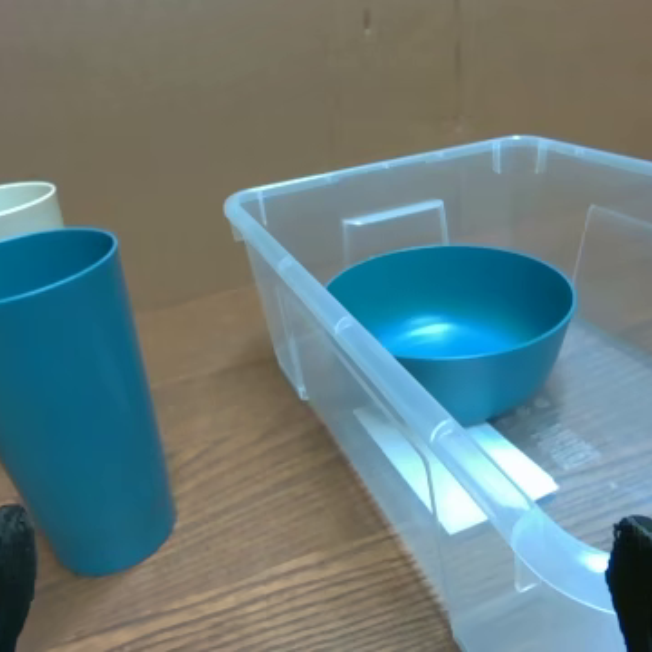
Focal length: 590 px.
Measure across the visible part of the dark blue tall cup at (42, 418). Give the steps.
Real span ≈ 17.5 cm
Opposite edges: (4, 241), (75, 570)
Span in the image = √((75 - 4)² + (570 - 241)²) = 337 px
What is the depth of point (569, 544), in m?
0.144
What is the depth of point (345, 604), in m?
0.283
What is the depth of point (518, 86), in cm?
64.0
